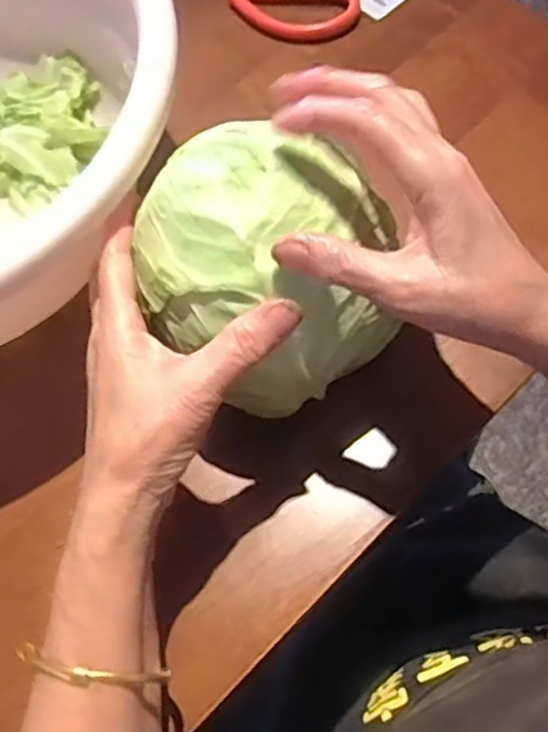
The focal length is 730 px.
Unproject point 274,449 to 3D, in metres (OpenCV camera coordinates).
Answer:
(0.000, 0.048, 0.416)

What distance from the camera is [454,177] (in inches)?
11.55

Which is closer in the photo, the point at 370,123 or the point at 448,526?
the point at 370,123

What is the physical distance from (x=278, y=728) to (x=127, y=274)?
360mm

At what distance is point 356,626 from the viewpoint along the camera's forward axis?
567 millimetres

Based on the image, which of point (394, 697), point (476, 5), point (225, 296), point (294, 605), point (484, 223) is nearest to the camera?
point (484, 223)

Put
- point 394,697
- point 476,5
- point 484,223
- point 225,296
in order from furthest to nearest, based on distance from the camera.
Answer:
point 476,5, point 394,697, point 225,296, point 484,223

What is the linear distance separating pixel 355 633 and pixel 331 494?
218 mm

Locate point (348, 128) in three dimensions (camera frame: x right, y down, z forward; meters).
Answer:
(0.032, -0.100, 0.306)

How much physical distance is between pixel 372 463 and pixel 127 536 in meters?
0.152

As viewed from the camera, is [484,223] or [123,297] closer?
[484,223]

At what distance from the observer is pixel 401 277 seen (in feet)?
0.980

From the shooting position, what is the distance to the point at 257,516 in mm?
405

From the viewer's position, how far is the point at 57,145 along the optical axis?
492 millimetres

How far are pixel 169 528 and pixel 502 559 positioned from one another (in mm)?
294

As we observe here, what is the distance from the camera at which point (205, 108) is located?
0.512 metres

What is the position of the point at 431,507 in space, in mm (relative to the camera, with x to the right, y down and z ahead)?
(133, 119, 614)

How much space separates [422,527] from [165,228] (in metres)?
0.369

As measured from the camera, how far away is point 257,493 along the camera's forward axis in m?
0.407

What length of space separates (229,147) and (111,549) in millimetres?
185

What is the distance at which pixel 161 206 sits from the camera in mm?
343

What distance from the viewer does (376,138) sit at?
0.988ft

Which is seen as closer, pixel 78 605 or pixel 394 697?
pixel 78 605
